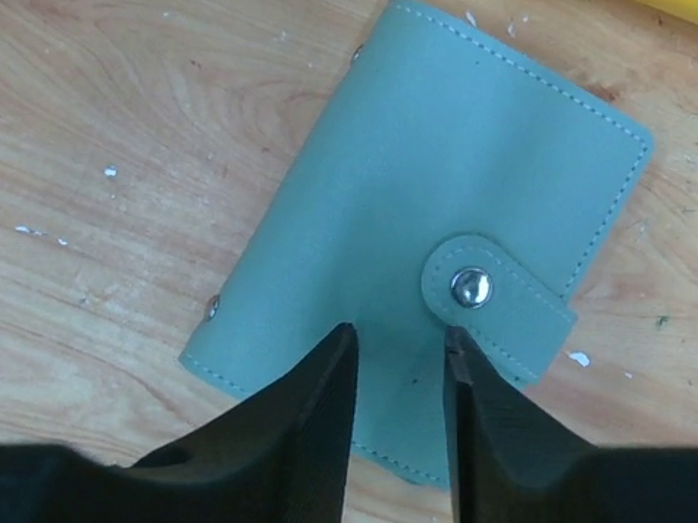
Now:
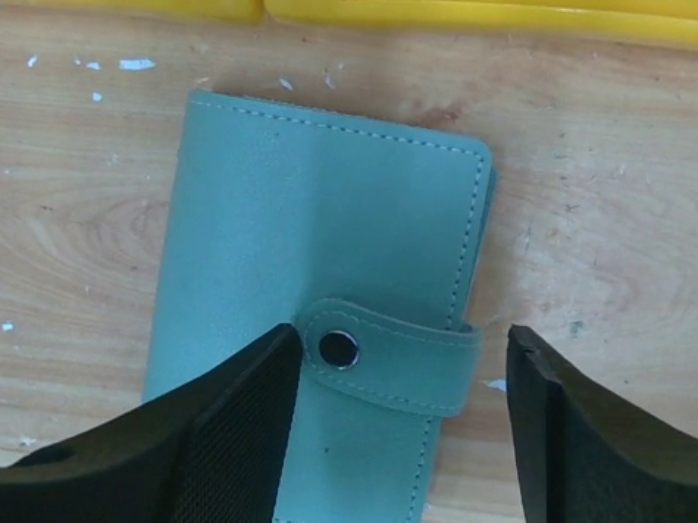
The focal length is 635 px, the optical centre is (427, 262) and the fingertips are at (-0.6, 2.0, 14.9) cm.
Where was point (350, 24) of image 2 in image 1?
out of view
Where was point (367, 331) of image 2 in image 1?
[504, 277]
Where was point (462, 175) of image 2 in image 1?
[623, 157]
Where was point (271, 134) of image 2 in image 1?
[471, 60]
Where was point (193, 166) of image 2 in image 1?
[377, 67]
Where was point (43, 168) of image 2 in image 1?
[205, 22]
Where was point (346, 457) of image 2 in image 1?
[430, 392]
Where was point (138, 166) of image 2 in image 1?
[305, 51]
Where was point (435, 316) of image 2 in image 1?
[557, 281]
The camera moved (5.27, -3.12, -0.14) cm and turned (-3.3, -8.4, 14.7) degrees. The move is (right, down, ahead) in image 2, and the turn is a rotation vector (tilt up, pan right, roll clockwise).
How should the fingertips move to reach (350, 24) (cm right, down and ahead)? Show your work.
Match in image 1: out of view, so can't triangulate
Estimated depth: about 13.0 cm
Right of the camera = (x - centre x) * depth / focal length = (350 - 427) * 13.0 / 635 = -1.6 cm
Down from the camera = (y - centre y) * depth / focal length = (24 - 262) * 13.0 / 635 = -4.9 cm
From the fingertips = (right, down, depth) - fingertips = (-1.6, -4.9, 13.0) - (-0.6, 2.0, 14.9) = (-1.0, -6.9, -1.9) cm
Between the fingers? no
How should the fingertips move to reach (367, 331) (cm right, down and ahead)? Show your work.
Match in image 1: (504, 277)
Lens distortion: small
With the camera's turn undone = (504, 277) rotated by (3.3, 8.4, -14.7) degrees = (597, 208)
Parallax in x = 597 - 367 = 230 px
Pixels from centre = 597 - 427 = 170 px
Depth = (focal length * move right - pixels from centre * move ahead) / parallax = (635 * 5.27 - 170 * (-0.14)) / 230 = (3346.45 - (-23.8)) / 230 = 3370.25 / 230 = 14.7 cm
Right of the camera = (x - centre x) * depth / focal length = (367 - 427) * 14.7 / 635 = -1.4 cm
Down from the camera = (y - centre y) * depth / focal length = (331 - 262) * 14.7 / 635 = 1.6 cm
From the fingertips = (right, down, depth) - fingertips = (-1.4, 1.6, 14.7) - (-0.6, 2.0, 14.9) = (-0.8, -0.4, -0.2) cm
Between the fingers? yes
